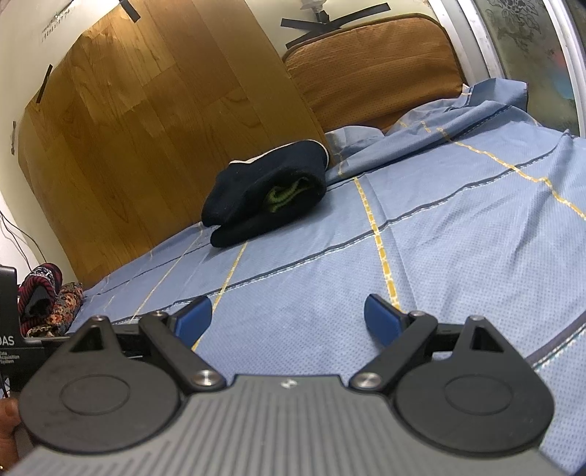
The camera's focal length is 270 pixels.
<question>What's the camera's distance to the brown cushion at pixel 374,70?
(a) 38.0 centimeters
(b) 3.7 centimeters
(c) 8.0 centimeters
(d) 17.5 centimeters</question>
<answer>a</answer>
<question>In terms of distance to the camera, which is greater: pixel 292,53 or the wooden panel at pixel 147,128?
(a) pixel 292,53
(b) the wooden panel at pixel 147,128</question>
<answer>b</answer>
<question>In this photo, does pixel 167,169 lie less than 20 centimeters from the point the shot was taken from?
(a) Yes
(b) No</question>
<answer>b</answer>
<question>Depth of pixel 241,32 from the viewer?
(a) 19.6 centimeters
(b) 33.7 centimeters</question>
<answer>b</answer>
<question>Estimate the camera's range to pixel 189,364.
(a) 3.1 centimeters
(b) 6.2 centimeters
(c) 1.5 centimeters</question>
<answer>b</answer>
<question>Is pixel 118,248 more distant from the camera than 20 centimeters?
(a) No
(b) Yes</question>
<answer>b</answer>
